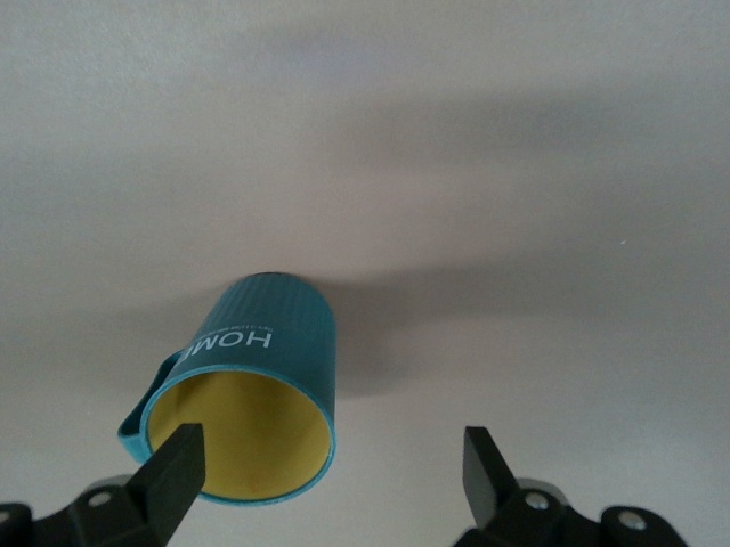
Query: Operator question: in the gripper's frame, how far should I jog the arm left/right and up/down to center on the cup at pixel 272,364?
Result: left 2.9 cm; up 2.1 cm
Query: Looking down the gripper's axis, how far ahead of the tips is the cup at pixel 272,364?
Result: about 2.2 cm
